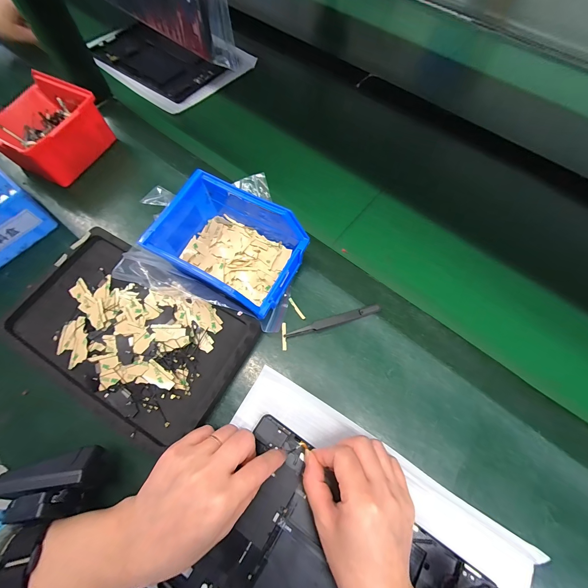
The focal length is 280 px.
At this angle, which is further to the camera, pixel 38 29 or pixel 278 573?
pixel 38 29

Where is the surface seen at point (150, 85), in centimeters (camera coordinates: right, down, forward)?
(-26.5, -38.6, 51.1)

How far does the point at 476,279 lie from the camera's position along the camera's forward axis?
0.37m

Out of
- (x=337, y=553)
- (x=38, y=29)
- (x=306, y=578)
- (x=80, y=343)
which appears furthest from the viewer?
(x=38, y=29)

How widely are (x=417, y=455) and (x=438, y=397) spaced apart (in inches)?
2.42

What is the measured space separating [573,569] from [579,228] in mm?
455

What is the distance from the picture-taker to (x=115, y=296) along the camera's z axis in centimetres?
31.8

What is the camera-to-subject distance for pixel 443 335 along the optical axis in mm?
314

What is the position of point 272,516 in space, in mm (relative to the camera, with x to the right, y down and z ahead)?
(-19, 198, 245)

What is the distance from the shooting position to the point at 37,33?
0.39 metres

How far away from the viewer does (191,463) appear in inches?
8.22

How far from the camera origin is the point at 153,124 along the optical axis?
0.47m

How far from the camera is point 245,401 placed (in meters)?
0.28

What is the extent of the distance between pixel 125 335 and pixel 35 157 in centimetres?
28.4

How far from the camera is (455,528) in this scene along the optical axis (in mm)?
248

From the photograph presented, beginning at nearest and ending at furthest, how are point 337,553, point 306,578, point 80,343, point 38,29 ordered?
point 337,553, point 306,578, point 80,343, point 38,29

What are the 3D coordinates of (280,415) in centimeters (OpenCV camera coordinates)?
(-1.4, 12.2, 27.8)

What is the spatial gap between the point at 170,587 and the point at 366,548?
0.555 ft

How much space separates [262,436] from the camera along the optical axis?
268 millimetres

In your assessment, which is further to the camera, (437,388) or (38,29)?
(38,29)

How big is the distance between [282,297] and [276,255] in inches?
1.99

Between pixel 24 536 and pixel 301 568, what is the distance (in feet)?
0.70

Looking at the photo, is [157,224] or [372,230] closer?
[157,224]
